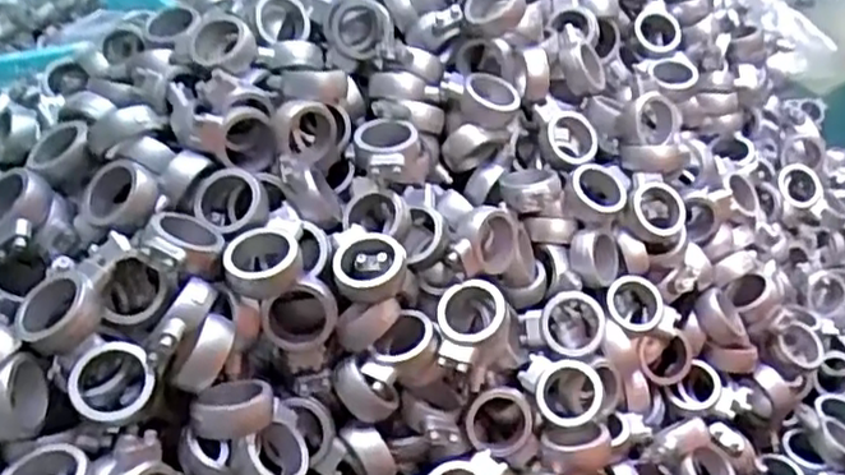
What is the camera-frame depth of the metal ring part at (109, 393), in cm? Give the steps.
Edge pixels: (67, 382), (156, 382)
Real size across the view: about 2.8 cm
Size in pixels = 156 - 67 = 89 px
Focal length: about 810 px
Depth = focal length * real size / size in pixels = 810 * 2.8 / 89 = 25.5 cm
